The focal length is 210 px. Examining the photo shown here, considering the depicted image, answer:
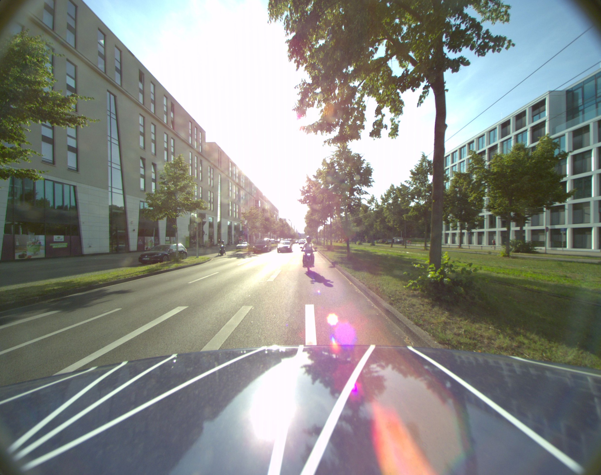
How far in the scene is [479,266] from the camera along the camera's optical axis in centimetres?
1174

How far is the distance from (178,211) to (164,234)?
22.2m

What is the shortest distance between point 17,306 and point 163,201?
10.5 metres

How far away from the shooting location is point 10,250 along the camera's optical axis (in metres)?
15.8

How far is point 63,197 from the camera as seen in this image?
1923 centimetres

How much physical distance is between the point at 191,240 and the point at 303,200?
27131mm

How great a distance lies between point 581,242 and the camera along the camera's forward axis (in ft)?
94.6

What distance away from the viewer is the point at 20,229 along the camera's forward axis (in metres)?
16.4

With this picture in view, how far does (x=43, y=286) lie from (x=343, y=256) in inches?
648

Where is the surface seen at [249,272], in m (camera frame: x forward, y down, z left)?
(11.19, 1.73, 2.78)

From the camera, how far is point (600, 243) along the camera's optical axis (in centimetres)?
2662

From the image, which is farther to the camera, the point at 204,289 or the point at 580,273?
the point at 580,273

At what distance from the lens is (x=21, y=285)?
9.11 metres

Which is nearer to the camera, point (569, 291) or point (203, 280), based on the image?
point (569, 291)

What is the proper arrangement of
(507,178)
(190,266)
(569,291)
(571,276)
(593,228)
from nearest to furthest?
(569,291) < (571,276) < (190,266) < (507,178) < (593,228)

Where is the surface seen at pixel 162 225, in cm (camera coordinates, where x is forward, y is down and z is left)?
(3227, -219, 2125)

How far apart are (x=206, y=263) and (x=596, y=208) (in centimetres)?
4714

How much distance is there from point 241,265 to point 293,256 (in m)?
7.11

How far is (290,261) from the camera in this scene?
15.8 metres

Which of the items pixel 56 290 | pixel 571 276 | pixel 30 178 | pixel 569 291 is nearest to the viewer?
pixel 569 291

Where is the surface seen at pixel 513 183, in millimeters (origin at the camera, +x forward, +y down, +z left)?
(14010, -3743, -14035)

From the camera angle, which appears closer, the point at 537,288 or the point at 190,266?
the point at 537,288

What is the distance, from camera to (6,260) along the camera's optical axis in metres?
15.6
